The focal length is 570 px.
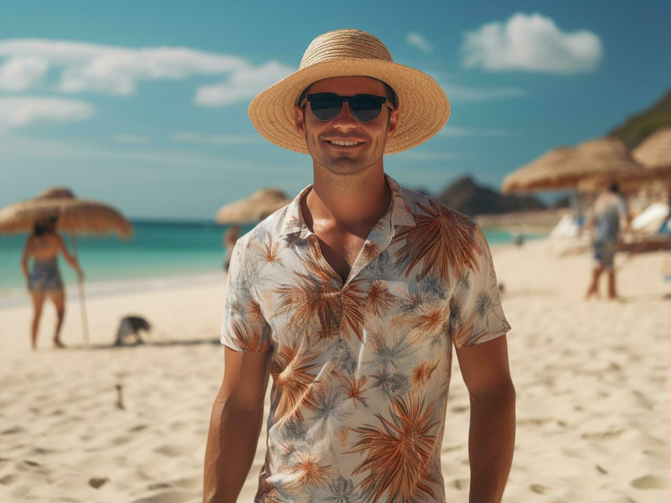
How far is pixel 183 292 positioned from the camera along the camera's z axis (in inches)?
614

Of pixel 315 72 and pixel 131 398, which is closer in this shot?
pixel 315 72

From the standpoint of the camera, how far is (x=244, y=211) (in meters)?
9.64

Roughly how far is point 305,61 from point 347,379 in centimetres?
87

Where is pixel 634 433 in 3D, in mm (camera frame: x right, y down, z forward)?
(1552, 946, 2943)

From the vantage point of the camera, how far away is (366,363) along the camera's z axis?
1.33 meters

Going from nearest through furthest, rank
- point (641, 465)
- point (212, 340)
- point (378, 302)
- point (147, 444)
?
point (378, 302), point (641, 465), point (147, 444), point (212, 340)

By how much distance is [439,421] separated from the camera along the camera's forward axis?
4.59ft

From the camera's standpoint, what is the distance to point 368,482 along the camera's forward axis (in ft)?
4.36

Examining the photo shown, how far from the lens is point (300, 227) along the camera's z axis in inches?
56.8

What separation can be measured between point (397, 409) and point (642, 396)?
2910mm

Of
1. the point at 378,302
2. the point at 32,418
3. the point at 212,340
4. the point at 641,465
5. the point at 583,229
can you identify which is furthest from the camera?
the point at 583,229

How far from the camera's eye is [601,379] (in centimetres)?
408

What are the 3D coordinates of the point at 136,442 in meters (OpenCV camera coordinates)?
(-1.17, 1.12, 3.34)

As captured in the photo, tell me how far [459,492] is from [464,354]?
4.52ft

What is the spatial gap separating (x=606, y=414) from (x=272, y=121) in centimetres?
267

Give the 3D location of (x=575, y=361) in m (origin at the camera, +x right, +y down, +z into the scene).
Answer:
(1.96, 0.89, 4.63)

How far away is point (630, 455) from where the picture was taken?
271 cm

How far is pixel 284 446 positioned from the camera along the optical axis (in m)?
1.39

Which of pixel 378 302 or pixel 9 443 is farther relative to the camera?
pixel 9 443

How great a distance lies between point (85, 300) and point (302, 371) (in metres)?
15.0

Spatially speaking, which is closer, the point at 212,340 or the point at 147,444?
the point at 147,444

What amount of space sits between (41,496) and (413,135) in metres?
2.32
